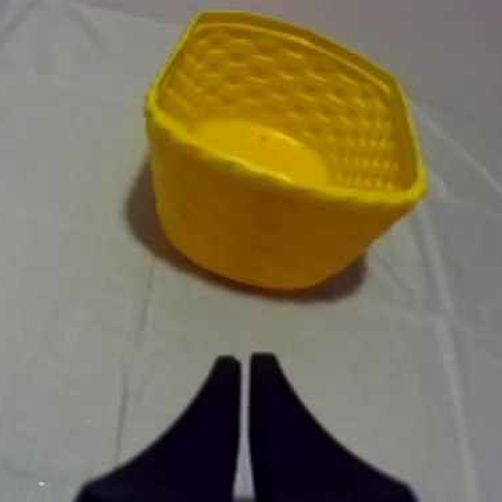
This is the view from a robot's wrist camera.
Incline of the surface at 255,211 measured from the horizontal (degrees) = 81
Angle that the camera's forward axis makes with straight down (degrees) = 45
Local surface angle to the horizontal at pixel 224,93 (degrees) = 82
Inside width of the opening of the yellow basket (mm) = 211
